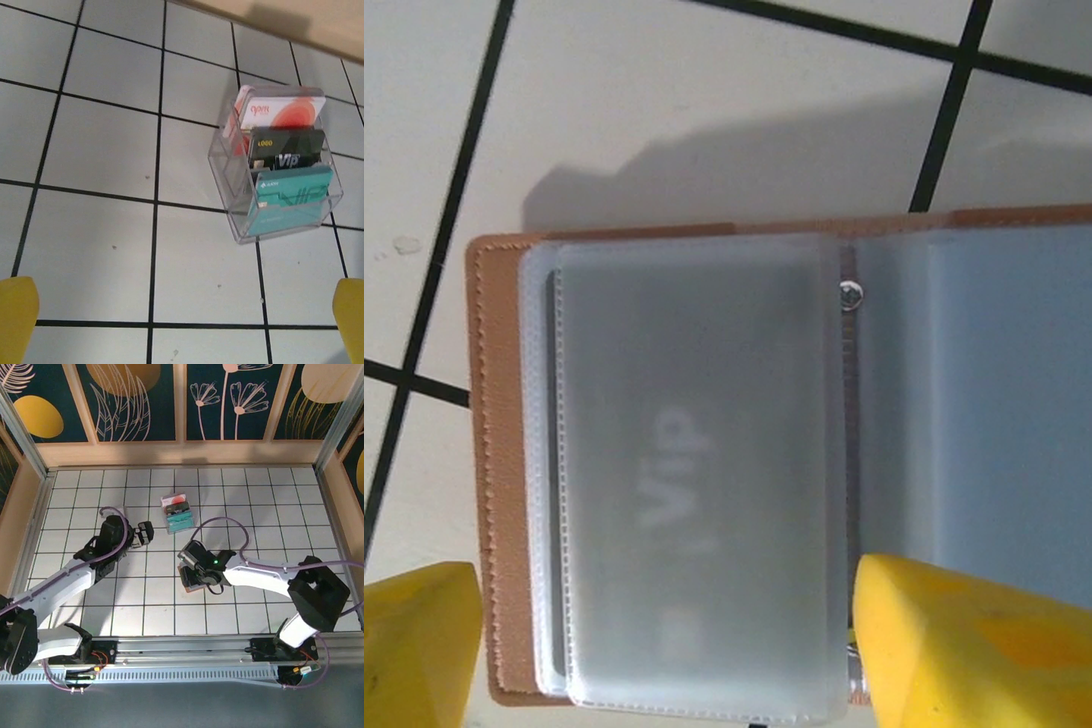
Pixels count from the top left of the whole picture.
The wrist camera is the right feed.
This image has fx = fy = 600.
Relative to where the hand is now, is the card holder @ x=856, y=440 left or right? That's right.
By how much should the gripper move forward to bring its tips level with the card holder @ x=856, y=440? Estimated 3.5 cm.
